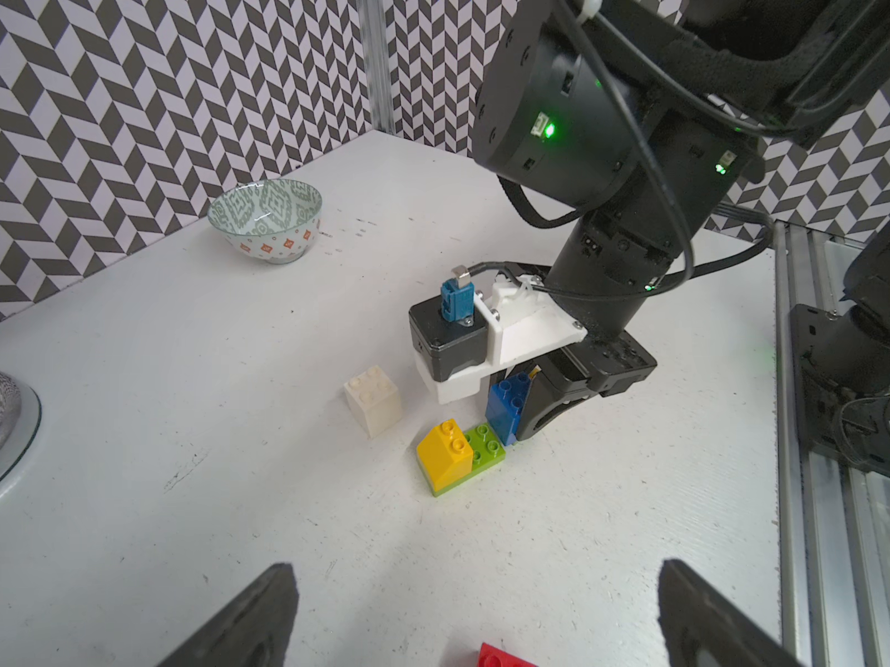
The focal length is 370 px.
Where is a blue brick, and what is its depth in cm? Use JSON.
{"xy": [509, 392], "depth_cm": 27.5}
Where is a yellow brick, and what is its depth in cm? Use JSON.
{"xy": [445, 454], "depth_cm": 26.1}
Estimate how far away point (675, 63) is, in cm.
14.6
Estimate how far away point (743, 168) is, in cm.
16.8
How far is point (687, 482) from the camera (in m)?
0.289
